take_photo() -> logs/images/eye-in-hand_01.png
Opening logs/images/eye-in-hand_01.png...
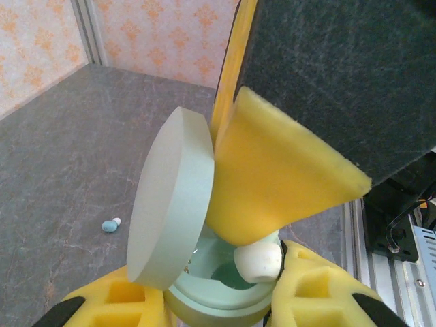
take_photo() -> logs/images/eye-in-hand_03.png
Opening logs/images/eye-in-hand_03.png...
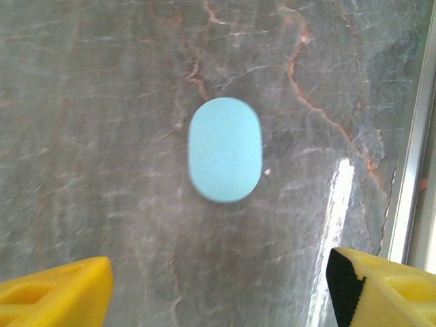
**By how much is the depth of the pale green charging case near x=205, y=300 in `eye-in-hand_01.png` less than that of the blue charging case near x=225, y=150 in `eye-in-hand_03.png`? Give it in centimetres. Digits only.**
8.1

